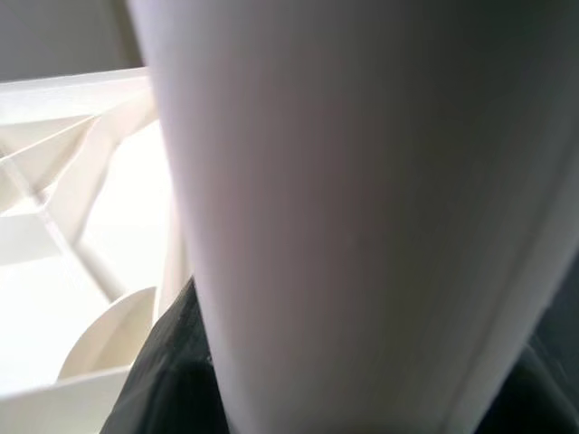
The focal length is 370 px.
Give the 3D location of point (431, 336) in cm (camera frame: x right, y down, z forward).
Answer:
(2.4, 2.1, 6.2)

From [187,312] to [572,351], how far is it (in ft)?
0.22

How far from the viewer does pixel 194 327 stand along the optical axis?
66mm

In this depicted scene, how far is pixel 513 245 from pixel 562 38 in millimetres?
32

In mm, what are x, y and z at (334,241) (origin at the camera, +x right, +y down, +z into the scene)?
(7, 5, 56)

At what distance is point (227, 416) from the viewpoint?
7.0cm

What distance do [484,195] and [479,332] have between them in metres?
0.03

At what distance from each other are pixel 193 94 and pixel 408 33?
35 mm

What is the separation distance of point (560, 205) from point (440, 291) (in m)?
0.03

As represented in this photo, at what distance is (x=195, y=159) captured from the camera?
2.65 inches

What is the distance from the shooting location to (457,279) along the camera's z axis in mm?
60

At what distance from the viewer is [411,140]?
0.05 m

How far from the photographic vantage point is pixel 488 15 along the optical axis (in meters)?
0.05

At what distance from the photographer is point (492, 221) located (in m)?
0.06

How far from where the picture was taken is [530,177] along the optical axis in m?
0.06

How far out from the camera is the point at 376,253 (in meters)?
0.06

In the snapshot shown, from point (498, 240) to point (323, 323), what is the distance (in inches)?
1.26

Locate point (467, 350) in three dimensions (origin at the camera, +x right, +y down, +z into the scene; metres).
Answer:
(0.032, 0.025, 0.065)
